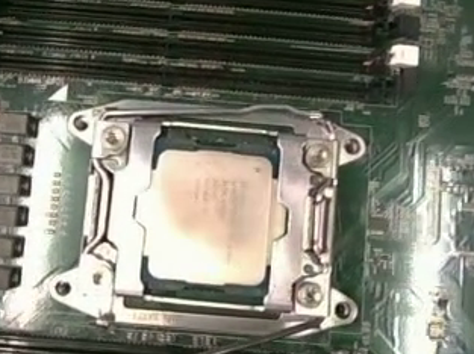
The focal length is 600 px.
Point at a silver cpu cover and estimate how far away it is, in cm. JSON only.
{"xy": [211, 229], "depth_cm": 19.7}
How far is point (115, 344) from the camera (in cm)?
19.8
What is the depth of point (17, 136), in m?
0.206
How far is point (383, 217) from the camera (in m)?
0.207
